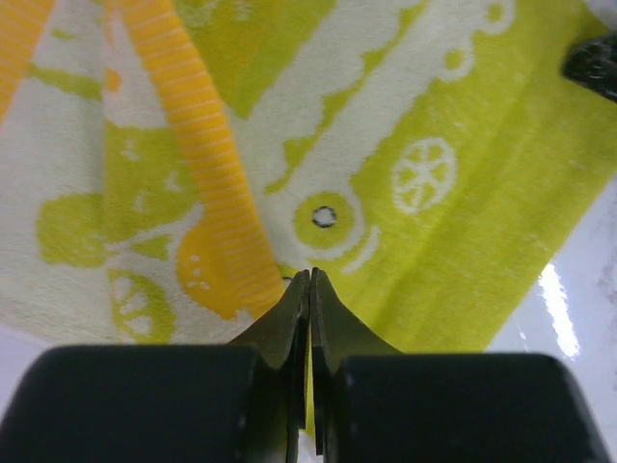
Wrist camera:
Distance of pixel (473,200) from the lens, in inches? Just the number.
6.7
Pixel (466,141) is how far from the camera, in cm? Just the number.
15.9
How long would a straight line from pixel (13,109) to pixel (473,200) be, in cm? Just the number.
18.3
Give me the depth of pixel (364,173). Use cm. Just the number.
15.8
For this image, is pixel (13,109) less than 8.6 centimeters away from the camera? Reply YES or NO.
NO
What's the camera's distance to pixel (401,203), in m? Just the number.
0.163
